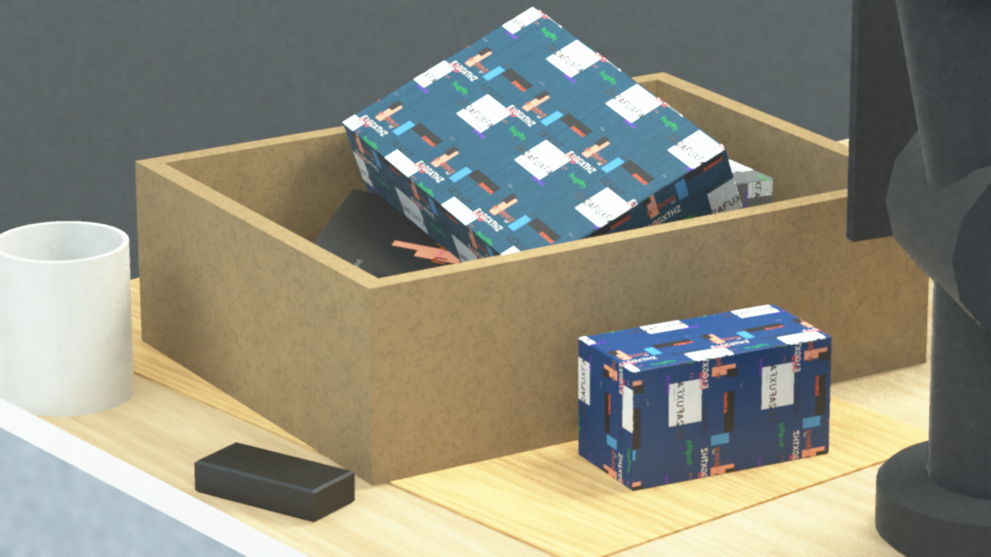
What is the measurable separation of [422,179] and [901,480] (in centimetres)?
40.9

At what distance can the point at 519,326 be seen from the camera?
2244 mm

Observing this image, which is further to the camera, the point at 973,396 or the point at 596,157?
the point at 596,157

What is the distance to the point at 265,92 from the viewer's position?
646.8 cm

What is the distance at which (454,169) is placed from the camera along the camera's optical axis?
93.85 inches

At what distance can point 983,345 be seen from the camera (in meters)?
2.078

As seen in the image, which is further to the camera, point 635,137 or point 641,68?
point 641,68

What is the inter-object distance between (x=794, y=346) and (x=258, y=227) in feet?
1.078

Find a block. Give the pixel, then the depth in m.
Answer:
[275, 481], 2.178 m

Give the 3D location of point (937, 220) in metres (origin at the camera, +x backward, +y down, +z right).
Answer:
(-2.059, -0.031, 0.237)

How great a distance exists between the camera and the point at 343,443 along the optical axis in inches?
88.28

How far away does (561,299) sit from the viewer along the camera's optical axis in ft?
7.396

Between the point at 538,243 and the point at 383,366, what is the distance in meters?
0.157

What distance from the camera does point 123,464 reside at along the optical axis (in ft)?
5.643

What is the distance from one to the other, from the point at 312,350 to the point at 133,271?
130.96 inches

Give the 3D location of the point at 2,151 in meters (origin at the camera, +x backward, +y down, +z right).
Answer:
(-6.142, -0.204, -0.788)

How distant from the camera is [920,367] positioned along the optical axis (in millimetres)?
2414

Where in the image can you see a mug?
(65, 319)

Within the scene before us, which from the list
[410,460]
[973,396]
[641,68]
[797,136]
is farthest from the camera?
[641,68]
